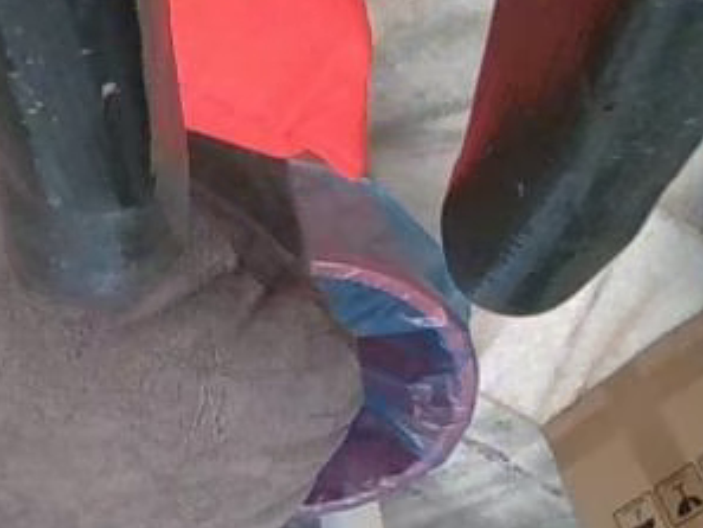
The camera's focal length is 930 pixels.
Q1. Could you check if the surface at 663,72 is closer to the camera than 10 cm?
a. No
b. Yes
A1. b. Yes

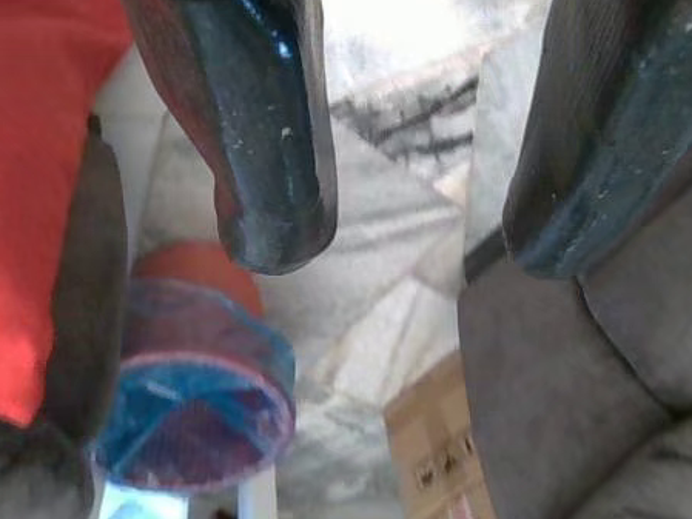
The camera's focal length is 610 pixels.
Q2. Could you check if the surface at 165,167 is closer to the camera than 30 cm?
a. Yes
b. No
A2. b. No

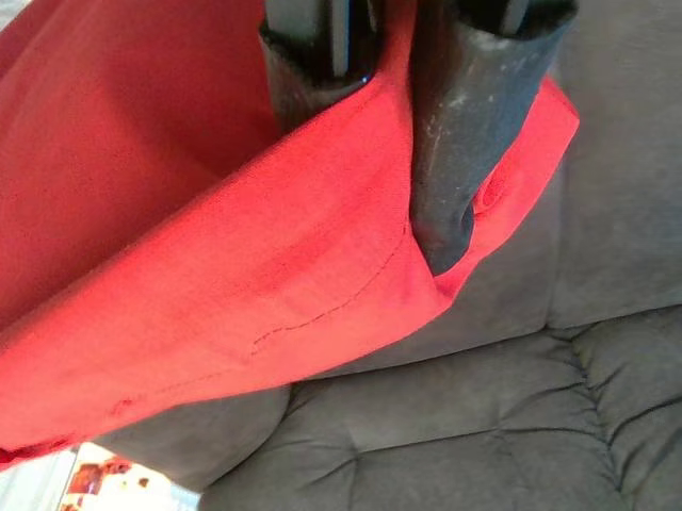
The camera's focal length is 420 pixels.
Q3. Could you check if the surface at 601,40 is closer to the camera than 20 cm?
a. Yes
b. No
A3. b. No

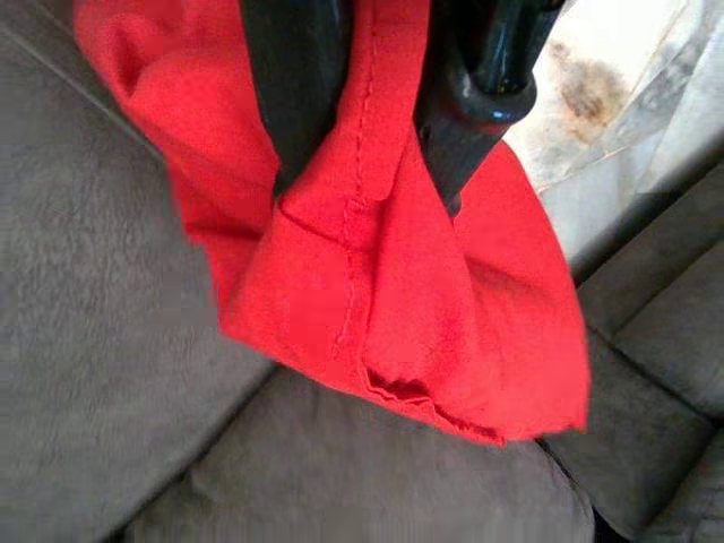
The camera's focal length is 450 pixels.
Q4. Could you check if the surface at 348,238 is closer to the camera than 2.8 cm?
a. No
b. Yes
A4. a. No

